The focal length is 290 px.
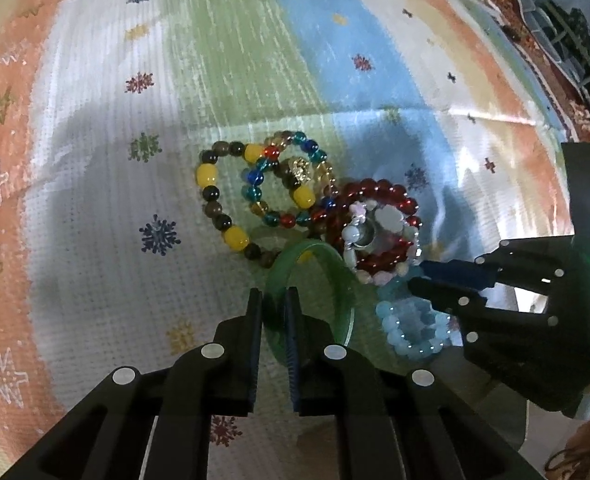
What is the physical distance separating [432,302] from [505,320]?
59 millimetres

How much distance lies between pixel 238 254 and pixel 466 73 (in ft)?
1.25

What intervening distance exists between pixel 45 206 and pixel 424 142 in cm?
29.4

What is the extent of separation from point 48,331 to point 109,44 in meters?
0.22

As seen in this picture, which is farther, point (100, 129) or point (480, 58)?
point (480, 58)

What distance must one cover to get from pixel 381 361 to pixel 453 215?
0.14 m

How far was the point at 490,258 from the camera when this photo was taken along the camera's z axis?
167mm

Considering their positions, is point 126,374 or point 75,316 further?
point 75,316

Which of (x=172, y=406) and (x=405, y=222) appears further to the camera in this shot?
(x=405, y=222)

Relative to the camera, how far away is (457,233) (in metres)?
0.22

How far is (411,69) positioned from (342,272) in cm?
23.2

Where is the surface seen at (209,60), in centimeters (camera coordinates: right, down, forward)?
(-6.2, -13.6, 17.7)

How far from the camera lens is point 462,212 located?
22.3 cm

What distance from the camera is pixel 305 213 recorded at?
0.18 m

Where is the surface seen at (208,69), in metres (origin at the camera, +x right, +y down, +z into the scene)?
(-0.062, -0.125, 0.176)

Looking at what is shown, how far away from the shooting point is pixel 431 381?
66 millimetres

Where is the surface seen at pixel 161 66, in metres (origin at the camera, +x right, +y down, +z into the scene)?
(-0.096, -0.128, 0.165)

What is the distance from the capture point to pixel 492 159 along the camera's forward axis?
264 mm

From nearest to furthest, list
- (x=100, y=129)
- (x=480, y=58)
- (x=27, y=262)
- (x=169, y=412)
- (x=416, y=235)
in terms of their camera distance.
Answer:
(x=169, y=412)
(x=27, y=262)
(x=100, y=129)
(x=416, y=235)
(x=480, y=58)

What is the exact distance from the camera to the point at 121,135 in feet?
0.49

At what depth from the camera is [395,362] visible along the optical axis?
0.595ft

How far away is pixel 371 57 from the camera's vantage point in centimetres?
22.8

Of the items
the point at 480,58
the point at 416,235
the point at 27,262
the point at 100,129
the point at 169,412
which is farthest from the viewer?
the point at 480,58
